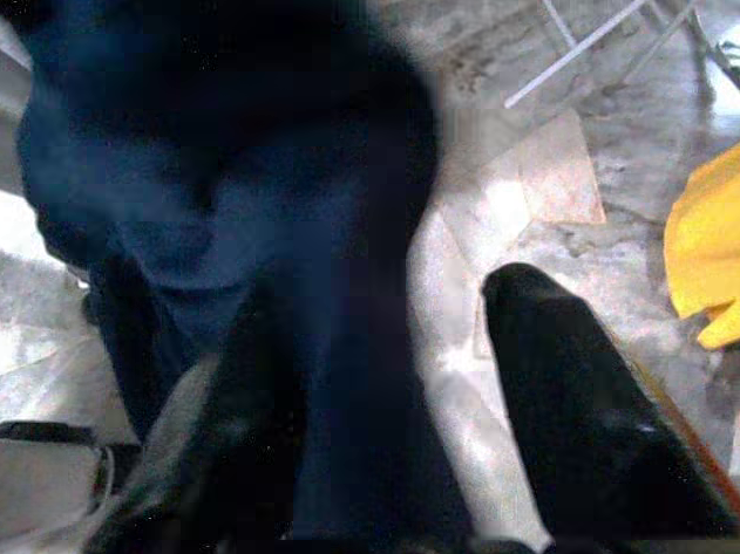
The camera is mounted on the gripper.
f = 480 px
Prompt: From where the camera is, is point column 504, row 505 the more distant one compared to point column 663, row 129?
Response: no

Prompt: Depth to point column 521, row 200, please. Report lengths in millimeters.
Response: ~1018 millimeters

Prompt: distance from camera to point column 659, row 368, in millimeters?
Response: ~956 millimeters

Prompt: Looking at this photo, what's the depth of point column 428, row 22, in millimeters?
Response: ~1132 millimeters

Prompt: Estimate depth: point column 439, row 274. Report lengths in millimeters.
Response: ~917 millimeters

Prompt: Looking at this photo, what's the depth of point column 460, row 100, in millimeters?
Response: ~1072 millimeters

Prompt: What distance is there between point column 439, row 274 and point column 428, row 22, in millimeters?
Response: ~645 millimeters

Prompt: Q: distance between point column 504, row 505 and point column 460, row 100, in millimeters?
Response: ~833 millimeters

